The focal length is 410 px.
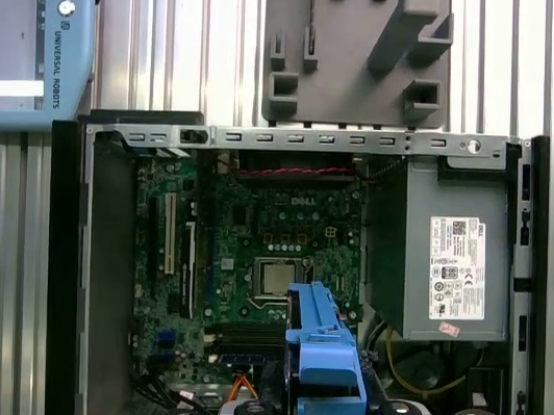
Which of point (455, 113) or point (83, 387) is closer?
point (83, 387)

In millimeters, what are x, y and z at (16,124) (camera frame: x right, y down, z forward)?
(-270, -86, 436)

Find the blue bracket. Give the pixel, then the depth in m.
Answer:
(321, 354), 0.137 m

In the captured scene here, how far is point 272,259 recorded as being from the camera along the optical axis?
44.3 centimetres

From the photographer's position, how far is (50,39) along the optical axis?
435mm

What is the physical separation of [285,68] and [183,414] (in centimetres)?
41.1

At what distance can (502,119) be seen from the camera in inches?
18.34

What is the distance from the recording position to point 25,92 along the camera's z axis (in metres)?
0.44

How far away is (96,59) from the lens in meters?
0.47

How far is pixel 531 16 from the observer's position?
47.0cm

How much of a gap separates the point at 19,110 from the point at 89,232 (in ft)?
0.73

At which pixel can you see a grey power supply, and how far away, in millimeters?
(451, 256), 305 millimeters

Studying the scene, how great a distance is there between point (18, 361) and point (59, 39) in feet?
1.17

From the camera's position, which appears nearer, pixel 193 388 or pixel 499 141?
pixel 499 141

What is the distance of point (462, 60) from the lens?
0.47 metres

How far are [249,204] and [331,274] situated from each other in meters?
0.12

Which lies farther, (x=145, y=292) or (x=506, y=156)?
(x=145, y=292)

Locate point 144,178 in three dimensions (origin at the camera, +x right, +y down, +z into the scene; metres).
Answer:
(-0.143, -0.031, 0.451)

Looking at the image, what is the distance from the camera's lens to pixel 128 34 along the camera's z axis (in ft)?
1.54
